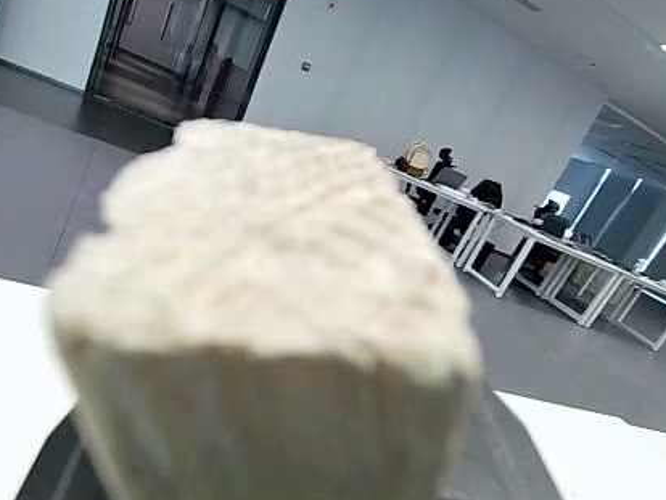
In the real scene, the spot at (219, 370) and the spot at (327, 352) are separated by 11 millimetres, point to point.
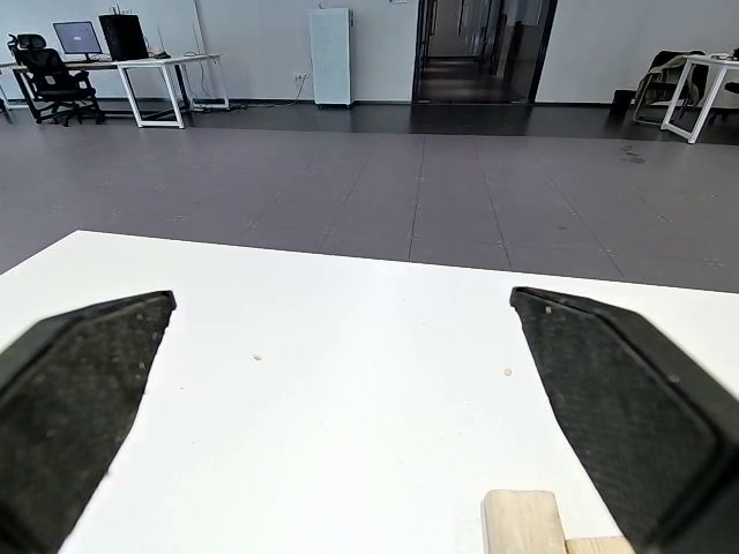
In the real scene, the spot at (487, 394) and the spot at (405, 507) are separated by 112 millimetres, point to point.
